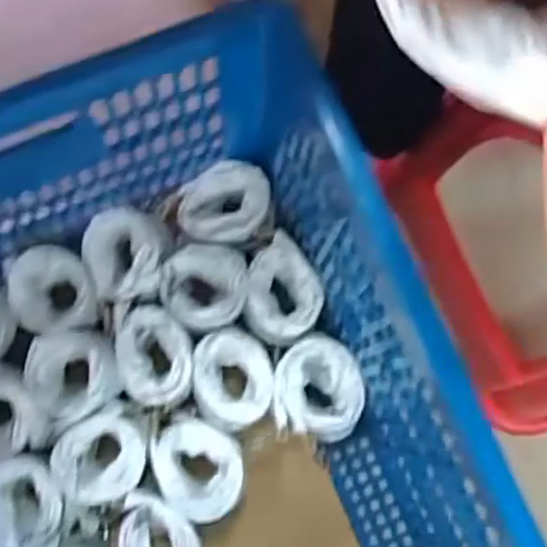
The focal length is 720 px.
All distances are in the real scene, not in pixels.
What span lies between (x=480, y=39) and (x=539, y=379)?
62.9 cm

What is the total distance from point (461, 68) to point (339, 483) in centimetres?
74.9

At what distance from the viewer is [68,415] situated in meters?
0.793

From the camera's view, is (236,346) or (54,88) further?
(236,346)

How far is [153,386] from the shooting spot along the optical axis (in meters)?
0.787

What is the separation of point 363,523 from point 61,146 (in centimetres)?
57.6

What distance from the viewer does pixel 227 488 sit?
2.486ft

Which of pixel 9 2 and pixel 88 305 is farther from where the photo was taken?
pixel 9 2

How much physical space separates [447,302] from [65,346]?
0.436 metres

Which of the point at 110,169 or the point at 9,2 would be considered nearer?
the point at 110,169

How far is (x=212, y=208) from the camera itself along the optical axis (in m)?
0.874

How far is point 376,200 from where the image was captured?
20.68 inches

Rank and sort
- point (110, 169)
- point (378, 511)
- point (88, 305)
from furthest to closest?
point (378, 511)
point (88, 305)
point (110, 169)

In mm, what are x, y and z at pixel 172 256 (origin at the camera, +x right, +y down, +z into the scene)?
(-116, -19, 824)

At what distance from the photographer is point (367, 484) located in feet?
2.939

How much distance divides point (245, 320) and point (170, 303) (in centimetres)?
9.6

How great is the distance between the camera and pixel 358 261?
0.609 m

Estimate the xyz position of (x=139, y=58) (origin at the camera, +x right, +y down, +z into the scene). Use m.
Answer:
(-0.105, -0.168, 0.552)

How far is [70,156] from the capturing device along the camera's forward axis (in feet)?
2.184

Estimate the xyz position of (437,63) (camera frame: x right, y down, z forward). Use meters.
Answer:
(0.052, -0.066, 0.227)

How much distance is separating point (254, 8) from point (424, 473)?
17.63 inches

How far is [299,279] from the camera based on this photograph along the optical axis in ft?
2.716

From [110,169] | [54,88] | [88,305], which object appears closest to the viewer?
[54,88]
